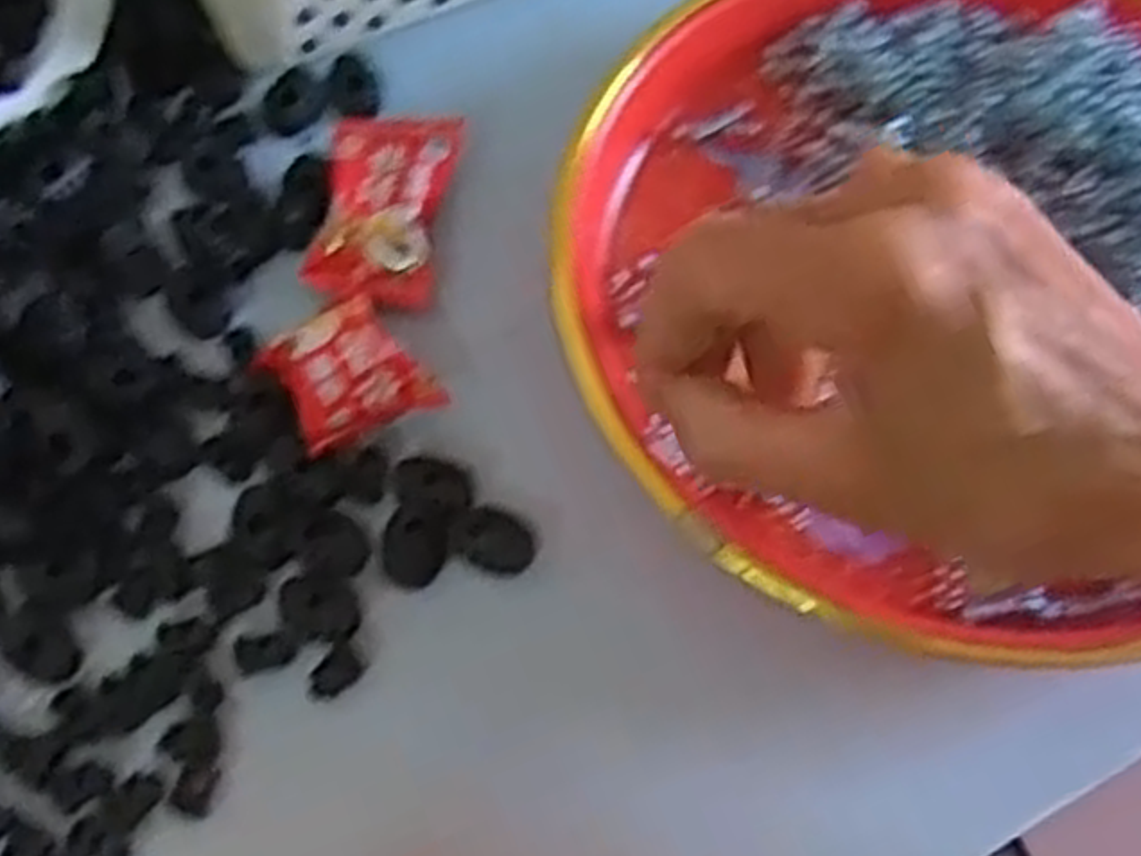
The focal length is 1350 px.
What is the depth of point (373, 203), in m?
0.386
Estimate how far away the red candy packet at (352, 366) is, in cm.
36.9
